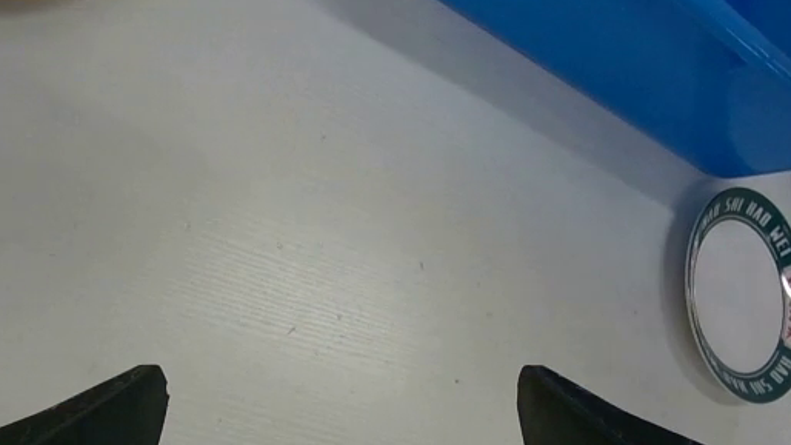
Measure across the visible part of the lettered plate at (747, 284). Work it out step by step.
Physical size ≈ 17.9 cm
Edges: (747, 190), (747, 401)
Apparent size = 401 - 190 = 211 px
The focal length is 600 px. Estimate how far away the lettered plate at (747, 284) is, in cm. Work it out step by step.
Distance = focal length · physical size / apparent size = 600 · 17.9 / 211 = 50.9 cm
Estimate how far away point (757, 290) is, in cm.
52.2
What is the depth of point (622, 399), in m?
0.433
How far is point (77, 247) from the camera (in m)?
0.272
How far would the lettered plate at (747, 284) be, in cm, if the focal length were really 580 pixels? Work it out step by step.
Distance = focal length · physical size / apparent size = 580 · 17.9 / 211 = 49.2 cm
